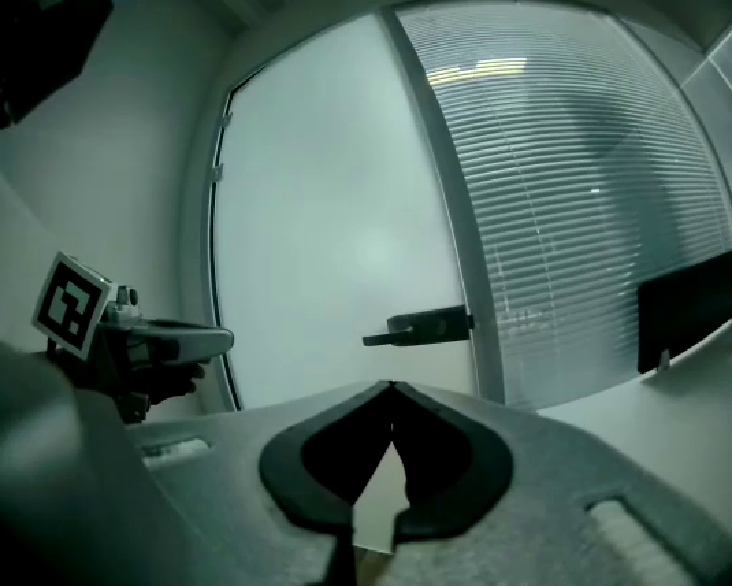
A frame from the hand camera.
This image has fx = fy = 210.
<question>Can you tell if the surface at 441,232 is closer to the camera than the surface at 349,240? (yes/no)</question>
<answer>yes</answer>
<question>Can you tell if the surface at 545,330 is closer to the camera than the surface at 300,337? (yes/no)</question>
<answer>yes</answer>
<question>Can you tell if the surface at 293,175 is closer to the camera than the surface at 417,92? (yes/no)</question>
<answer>no</answer>
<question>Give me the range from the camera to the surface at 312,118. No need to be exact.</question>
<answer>~566 millimeters</answer>
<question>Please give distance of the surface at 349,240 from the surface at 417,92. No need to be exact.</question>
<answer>~467 millimeters</answer>
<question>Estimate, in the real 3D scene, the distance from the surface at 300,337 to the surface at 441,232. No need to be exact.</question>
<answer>~488 millimeters</answer>
